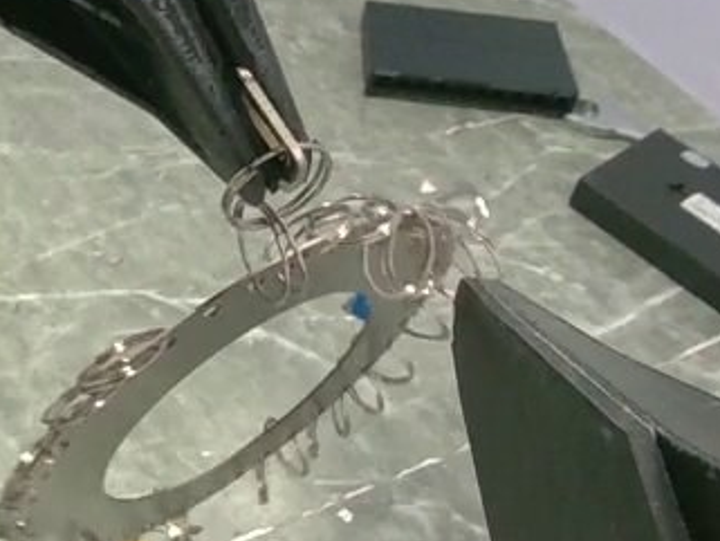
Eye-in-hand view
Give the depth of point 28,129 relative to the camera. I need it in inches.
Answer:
Somewhere near 25.5 inches.
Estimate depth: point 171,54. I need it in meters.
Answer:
0.165 meters, roughly.
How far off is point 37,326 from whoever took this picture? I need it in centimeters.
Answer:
The depth is 53.8 centimeters.
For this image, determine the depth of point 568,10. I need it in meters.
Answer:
I'd say 0.877 meters.
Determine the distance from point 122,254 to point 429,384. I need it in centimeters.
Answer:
I'd say 19.8 centimeters.
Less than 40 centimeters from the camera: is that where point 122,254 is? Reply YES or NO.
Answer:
NO
